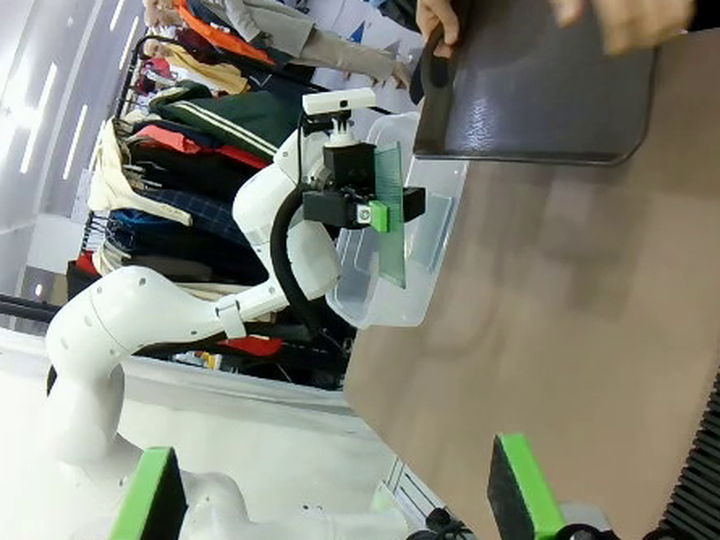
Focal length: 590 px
Find the real distance, not the image one, between point (322, 411) and point (476, 523). 58.1 in
I need the actual distance from point (557, 186) to point (410, 390), not the on-screen one. 15.1 in
Is it point (322, 411) or point (547, 364) that's farther from the camera? Point (322, 411)
quick q: point (453, 136) under 70 in from the cam? Yes
What's the straight distance from point (628, 274) over to point (547, 364)? 5.6 in
which of point (410, 390) and point (557, 186) does the camera see from farther away Point (410, 390)
Camera distance of point (476, 523)? 25.6 in
Can you tell how far point (628, 274) is from the camera? 21.2 in
